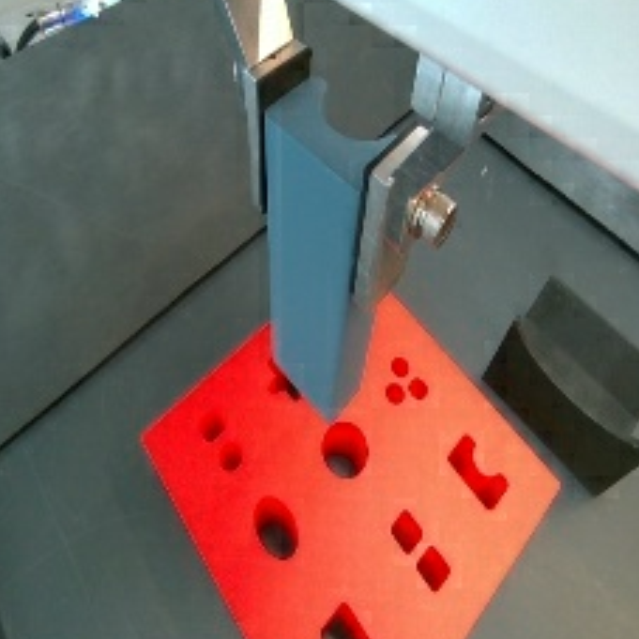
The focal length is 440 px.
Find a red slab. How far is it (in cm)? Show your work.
Location: (398, 558)
Opposite edges: (232, 606), (478, 391)
Size in the image = √((478 − 232)² + (606 − 391)²) = 327 px
Actual size ≈ 22.5 cm
Distance = focal length × actual size / size in the image = 440 × 22.5 / 327 = 30.3 cm
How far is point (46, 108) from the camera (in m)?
0.363
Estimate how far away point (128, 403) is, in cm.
40.2
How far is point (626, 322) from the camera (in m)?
0.453
